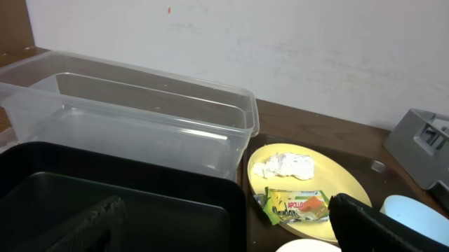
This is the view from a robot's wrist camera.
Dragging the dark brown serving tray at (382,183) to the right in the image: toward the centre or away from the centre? Away from the centre
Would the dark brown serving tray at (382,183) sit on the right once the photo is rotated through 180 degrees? No
